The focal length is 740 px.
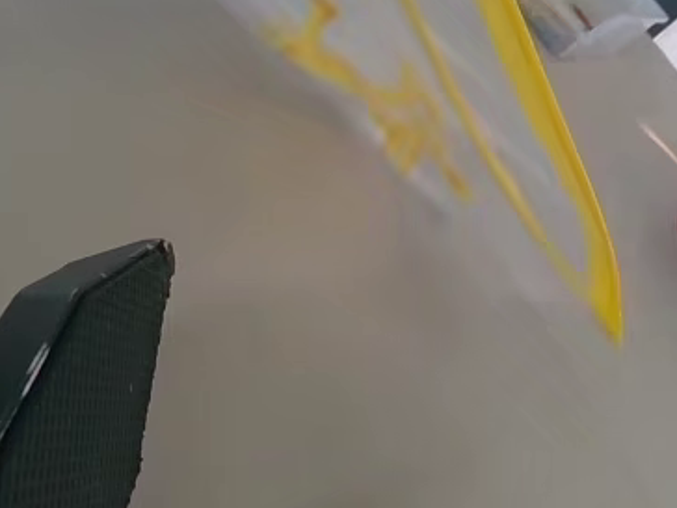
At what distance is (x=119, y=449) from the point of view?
8.3 centimetres

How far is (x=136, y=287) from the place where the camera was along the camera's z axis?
9.2cm

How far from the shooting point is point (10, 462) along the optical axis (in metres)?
0.061

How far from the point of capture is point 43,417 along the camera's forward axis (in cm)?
6.6

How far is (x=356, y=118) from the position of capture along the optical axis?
25.8 cm
